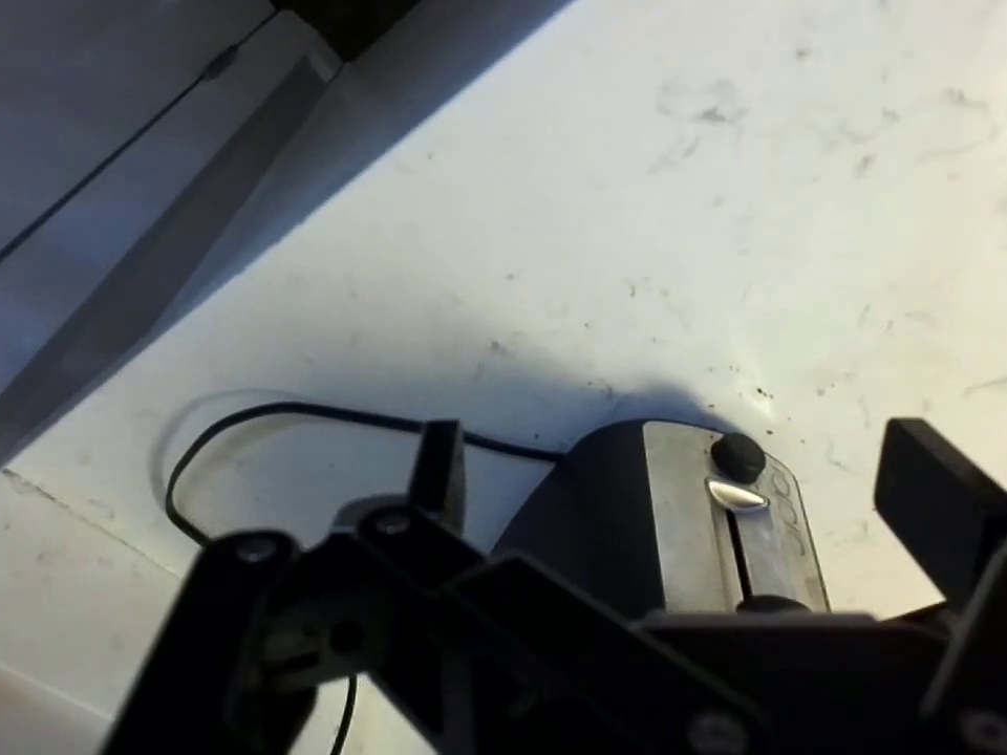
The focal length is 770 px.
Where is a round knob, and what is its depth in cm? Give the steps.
Position in the image: (734, 452)
Endpoints: (716, 441), (760, 473)
Size in the image = √((760 - 716)² + (473 - 441)²) = 54 px
True size ≈ 2.8 cm
Depth = focal length · true size / size in the image = 770 · 2.8 / 54 = 39.9 cm
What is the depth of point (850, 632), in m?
0.094
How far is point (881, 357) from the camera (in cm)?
41.7
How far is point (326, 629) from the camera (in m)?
0.113
